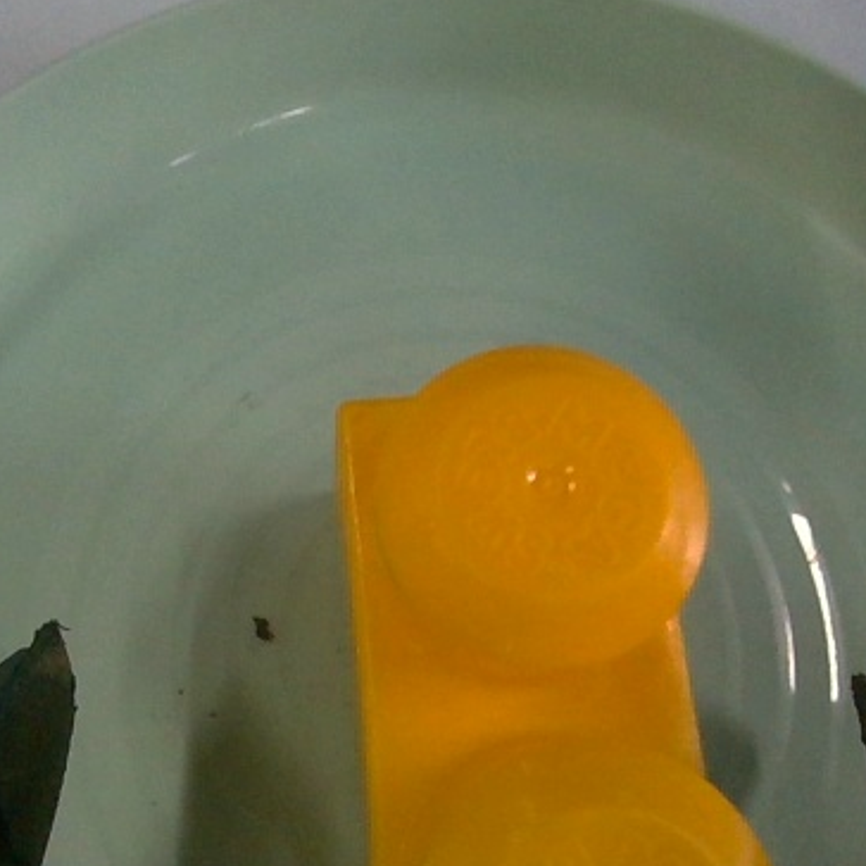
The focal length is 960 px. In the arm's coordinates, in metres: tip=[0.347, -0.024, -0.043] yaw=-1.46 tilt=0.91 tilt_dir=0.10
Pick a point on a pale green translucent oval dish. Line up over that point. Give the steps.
Pale green translucent oval dish: at (70, 353)
Where the gripper would land: (459, 692)
Offset right in the picture ≈ -0.049 m
Offset up in the picture ≈ 0.049 m
Picture right, in the arm's axes = (cos(yaw), sin(yaw)) = (cos(-1.46), sin(-1.46)) = (0.111, -0.994)
Picture up, in the arm's axes = (-sin(yaw), cos(yaw)) = (0.994, 0.111)
Move = offset right × picture right + offset up × picture up = -0.049 × (0.111, -0.994) + 0.049 × (0.994, 0.111) = (0.043, 0.054) m
New position = tip + move = (0.347, -0.024) + (0.043, 0.054) = (0.390, 0.030) m
Distance to move = √(0.043² + 0.054²) = 0.069 m
Already lined up (within 0.02 m)? 0.069 ≥ 0.02, so no
